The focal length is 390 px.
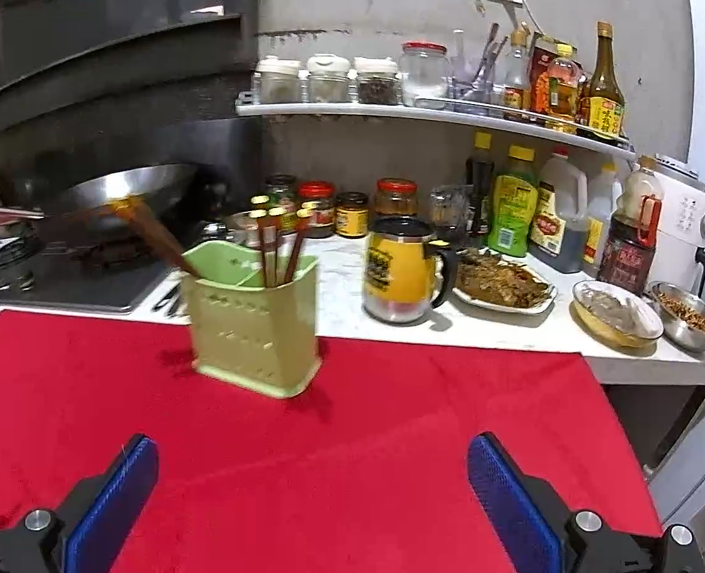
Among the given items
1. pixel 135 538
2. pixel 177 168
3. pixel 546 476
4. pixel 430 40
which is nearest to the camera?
pixel 135 538

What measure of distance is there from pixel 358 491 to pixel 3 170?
134.1 centimetres

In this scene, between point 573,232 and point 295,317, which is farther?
point 573,232

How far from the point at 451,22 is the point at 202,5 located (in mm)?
514

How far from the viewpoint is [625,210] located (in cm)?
63.1

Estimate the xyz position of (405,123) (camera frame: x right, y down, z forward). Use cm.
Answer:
(11.8, -35.0, 77.7)

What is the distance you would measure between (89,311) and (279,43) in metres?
0.653

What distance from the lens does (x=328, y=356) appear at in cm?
46.9

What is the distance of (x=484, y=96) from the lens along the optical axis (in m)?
0.654

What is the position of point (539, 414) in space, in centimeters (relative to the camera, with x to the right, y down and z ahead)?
(21.6, 13.8, 38.8)

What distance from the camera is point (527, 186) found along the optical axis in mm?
743

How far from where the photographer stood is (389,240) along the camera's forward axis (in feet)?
1.620

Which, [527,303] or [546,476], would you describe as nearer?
[546,476]

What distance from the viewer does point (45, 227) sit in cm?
53.6

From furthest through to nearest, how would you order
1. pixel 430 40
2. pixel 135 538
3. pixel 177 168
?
pixel 177 168, pixel 430 40, pixel 135 538

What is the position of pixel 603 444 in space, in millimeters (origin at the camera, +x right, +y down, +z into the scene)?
(287, 164, 342)

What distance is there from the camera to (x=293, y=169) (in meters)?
0.841

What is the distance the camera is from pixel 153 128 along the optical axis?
78.9 cm

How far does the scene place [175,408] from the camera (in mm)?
371

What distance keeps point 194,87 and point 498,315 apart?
778 millimetres

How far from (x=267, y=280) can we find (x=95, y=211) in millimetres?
421

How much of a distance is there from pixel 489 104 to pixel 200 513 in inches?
29.78

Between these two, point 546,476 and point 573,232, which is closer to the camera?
point 546,476
